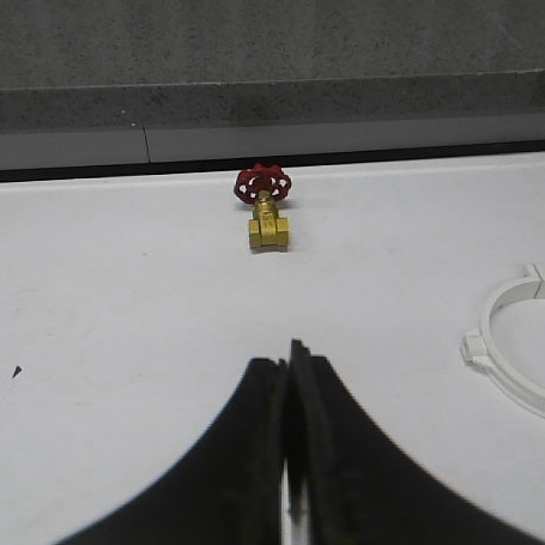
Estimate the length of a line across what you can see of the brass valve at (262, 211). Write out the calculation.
Physical size ≈ 7.4 cm
Edges: (262, 165), (262, 246)
Size in pixels = 246 - 165 = 81 px
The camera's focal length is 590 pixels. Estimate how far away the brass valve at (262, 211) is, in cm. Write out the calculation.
Distance = focal length × physical size / size in pixels = 590 × 7.4 / 81 = 53.9 cm
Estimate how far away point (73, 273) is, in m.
0.484
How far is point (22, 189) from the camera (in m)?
0.565
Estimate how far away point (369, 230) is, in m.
0.529
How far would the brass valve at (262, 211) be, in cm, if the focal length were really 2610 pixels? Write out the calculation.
Distance = focal length × physical size / size in pixels = 2610 × 7.4 / 81 = 238.4 cm
